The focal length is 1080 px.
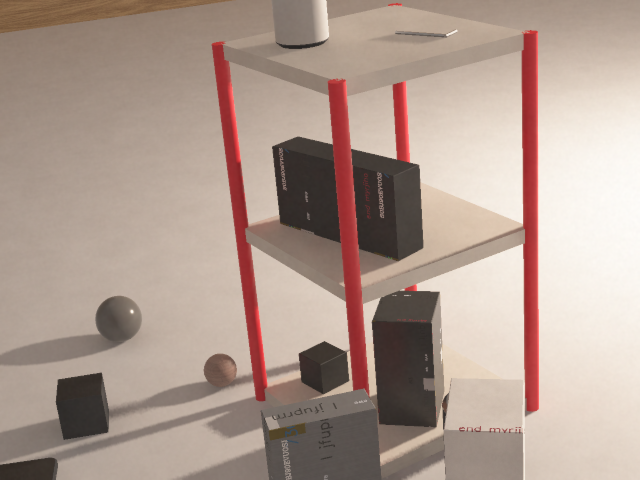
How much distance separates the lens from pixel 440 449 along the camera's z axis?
113.8 centimetres

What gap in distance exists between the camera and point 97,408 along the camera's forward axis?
3.972 feet

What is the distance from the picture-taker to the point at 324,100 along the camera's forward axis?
7.842ft

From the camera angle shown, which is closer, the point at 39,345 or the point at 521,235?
the point at 521,235

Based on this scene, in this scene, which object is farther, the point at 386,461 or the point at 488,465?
the point at 386,461

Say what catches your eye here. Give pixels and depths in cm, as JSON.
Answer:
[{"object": "box", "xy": [409, 358], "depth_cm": 112.4}]

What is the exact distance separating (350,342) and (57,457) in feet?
1.263

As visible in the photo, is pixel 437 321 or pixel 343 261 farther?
pixel 437 321

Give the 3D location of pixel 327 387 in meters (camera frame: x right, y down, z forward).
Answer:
(0.009, 0.169, 1.232)

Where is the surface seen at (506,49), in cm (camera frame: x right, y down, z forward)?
(17.7, -18.1, 102.3)

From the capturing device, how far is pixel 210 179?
77.84 inches

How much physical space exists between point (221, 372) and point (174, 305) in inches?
10.24

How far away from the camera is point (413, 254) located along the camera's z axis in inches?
42.32

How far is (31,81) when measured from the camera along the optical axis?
2.775m

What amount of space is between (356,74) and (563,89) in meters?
1.469

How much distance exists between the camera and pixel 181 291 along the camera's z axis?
1.550 meters

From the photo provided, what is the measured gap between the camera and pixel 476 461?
90.1 cm

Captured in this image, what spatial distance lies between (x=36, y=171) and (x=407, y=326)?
1.205 metres
